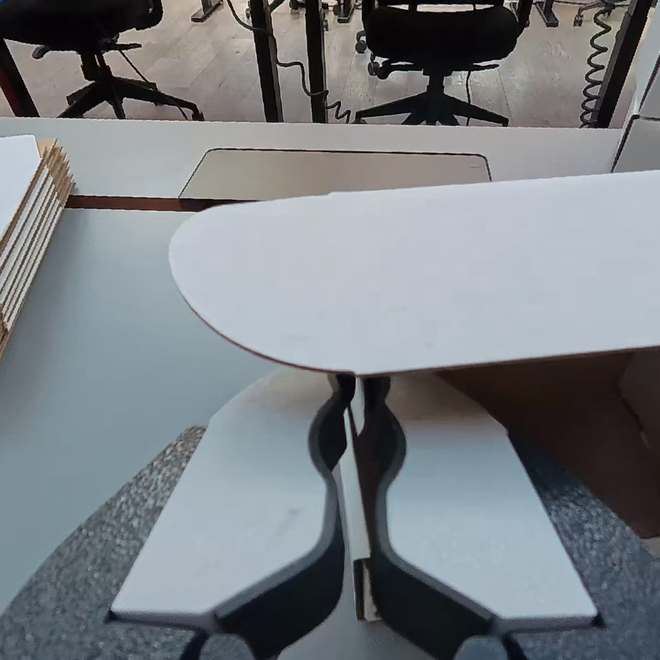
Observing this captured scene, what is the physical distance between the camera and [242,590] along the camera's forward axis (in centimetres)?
6.2

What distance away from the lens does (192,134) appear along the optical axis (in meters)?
0.518

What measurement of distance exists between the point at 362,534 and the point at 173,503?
0.121 metres

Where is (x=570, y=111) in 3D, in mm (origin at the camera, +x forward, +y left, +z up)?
(2427, -1172, 1021)

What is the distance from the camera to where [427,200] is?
10.3 centimetres

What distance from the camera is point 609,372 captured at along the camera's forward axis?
9.08 inches

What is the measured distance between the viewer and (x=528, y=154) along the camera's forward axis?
45.8 cm

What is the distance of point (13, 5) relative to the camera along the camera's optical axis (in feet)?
6.632

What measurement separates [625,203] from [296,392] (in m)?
0.077

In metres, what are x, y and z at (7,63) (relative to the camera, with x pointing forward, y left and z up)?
(2.065, 1.193, 0.972)

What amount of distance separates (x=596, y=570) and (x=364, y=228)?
7.1 centimetres

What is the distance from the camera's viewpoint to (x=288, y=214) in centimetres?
10.3

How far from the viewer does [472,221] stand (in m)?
0.098

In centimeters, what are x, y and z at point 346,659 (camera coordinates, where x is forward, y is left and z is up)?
(16.2, -0.7, -11.8)

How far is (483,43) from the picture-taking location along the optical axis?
174.3 centimetres
